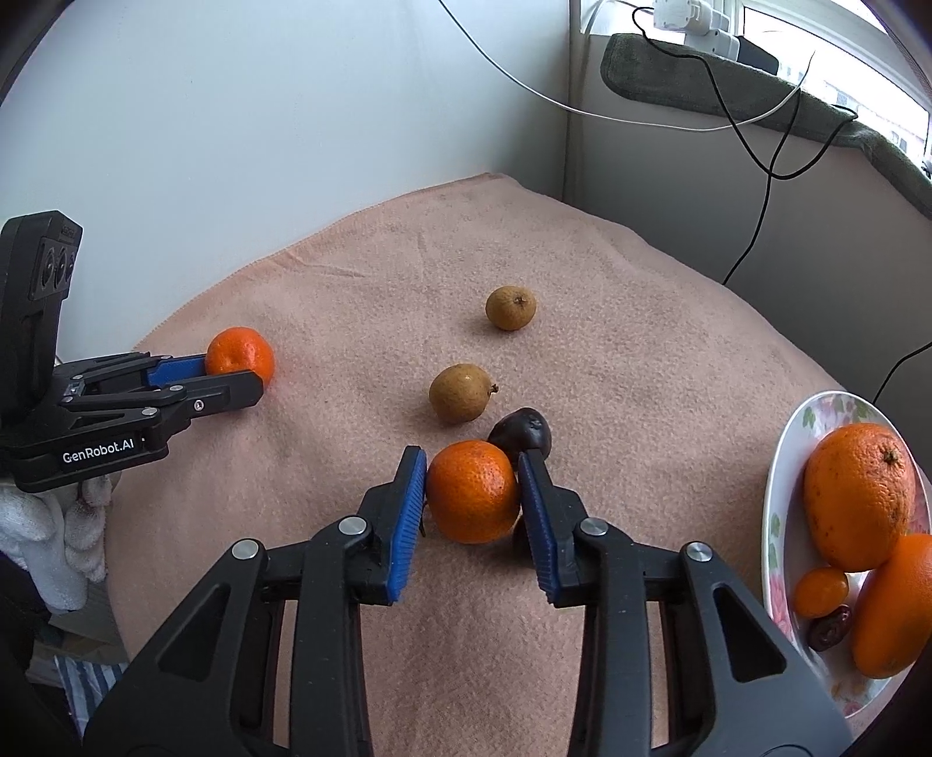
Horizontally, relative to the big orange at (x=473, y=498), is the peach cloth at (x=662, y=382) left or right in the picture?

right

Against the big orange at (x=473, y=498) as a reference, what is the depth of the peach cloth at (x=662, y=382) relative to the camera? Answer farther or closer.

farther

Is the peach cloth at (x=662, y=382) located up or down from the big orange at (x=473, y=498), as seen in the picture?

up

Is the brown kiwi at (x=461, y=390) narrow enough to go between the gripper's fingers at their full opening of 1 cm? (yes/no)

No.

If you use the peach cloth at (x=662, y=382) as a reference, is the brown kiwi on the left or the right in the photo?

left

